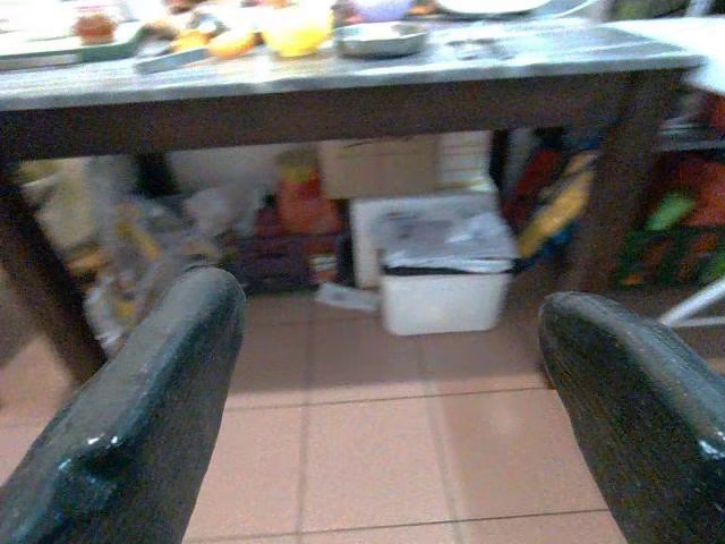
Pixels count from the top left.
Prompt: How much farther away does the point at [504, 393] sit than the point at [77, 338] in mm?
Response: approx. 151 millimeters

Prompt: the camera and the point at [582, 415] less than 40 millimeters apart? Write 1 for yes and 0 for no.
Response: 0

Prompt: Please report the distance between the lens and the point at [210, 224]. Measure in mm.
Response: approx. 1236 millimeters

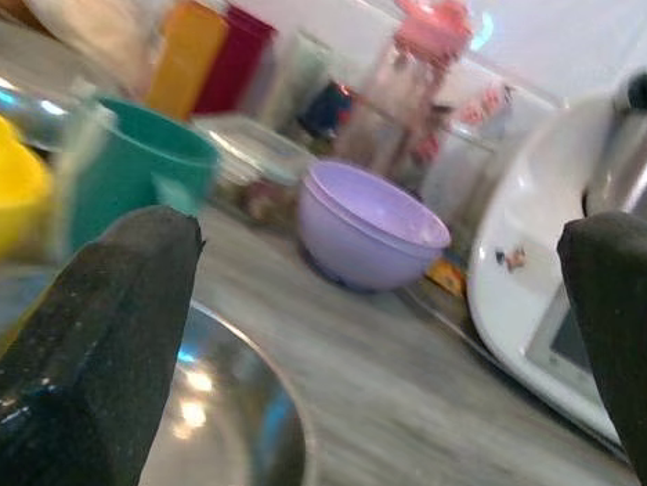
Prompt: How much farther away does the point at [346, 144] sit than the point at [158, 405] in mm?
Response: approx. 500 millimeters

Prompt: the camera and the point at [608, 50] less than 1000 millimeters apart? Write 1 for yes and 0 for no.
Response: 1

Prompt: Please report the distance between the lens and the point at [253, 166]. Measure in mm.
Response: approx. 475 millimeters

